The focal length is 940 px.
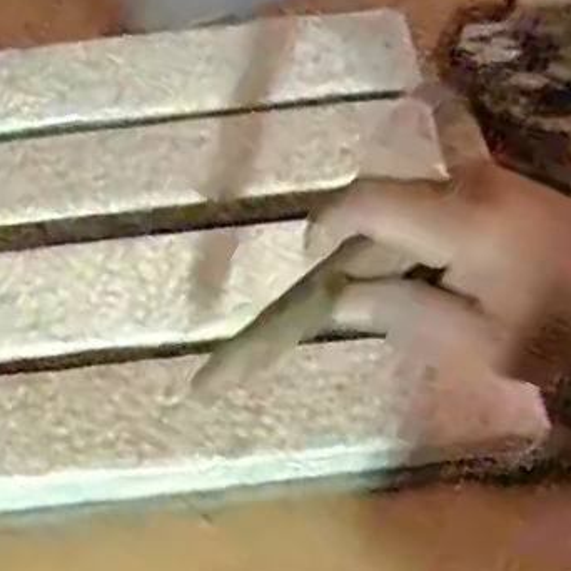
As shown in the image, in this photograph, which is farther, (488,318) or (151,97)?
(151,97)

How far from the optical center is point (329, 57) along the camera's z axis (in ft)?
2.09

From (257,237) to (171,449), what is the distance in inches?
5.37

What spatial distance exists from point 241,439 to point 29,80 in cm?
28.3

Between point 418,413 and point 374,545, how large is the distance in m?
0.09

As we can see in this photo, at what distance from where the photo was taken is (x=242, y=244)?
0.55 meters

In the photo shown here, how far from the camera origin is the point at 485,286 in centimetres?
37.0

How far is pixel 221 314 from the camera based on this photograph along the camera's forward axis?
531 millimetres

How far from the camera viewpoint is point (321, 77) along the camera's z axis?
2.073ft

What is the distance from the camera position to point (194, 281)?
53.9cm

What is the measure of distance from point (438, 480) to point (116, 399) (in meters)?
0.19

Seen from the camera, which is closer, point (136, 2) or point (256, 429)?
point (256, 429)

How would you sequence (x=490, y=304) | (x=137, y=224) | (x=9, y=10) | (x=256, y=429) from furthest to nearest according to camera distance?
(x=9, y=10) > (x=137, y=224) > (x=256, y=429) > (x=490, y=304)

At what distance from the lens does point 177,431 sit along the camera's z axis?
1.622 ft

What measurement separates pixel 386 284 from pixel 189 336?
0.17 meters

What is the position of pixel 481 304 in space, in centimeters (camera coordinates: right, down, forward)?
(7.5, 0.7, 37.6)

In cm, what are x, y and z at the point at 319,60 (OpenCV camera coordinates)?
(2.3, -15.2, 63.4)

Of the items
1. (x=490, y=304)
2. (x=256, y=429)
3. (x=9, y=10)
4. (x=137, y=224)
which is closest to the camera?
(x=490, y=304)

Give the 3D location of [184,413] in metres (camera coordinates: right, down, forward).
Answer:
(-0.054, 0.068, 0.499)

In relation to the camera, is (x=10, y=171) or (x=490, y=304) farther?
(x=10, y=171)

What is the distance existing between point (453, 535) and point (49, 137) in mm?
340

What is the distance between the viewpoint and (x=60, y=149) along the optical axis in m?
0.58

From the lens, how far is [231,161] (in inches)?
23.25
